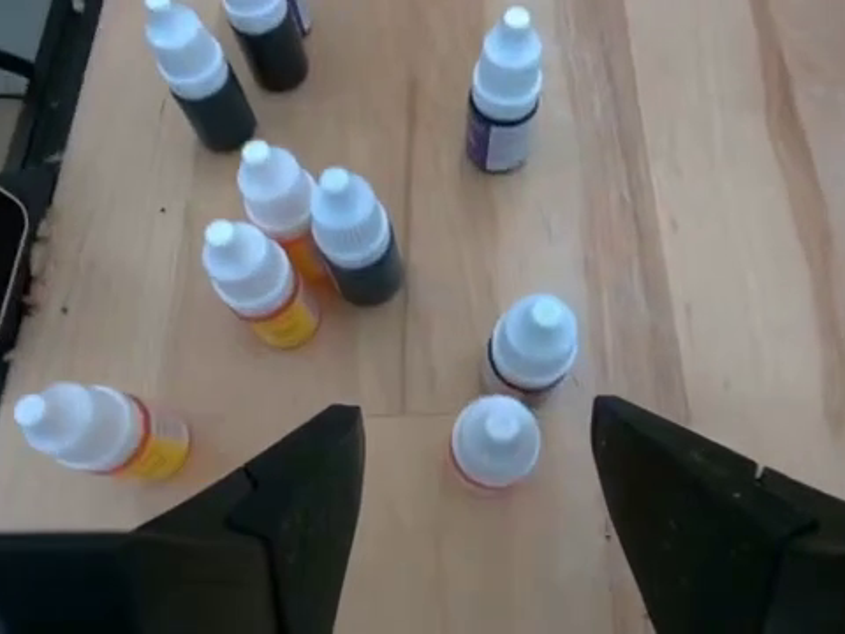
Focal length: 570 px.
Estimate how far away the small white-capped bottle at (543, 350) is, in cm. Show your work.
True size ≈ 1.7 cm
Edges: (493, 334), (573, 361)
Size in pixels = sqrt((573 - 493)^2 + (361 - 334)^2) = 84 px
Distance from the camera = focal length * true size / size in pixels = 570 * 1.7 / 84 = 11.5 cm
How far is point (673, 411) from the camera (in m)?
0.145
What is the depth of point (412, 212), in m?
0.169
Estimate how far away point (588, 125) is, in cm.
17.6
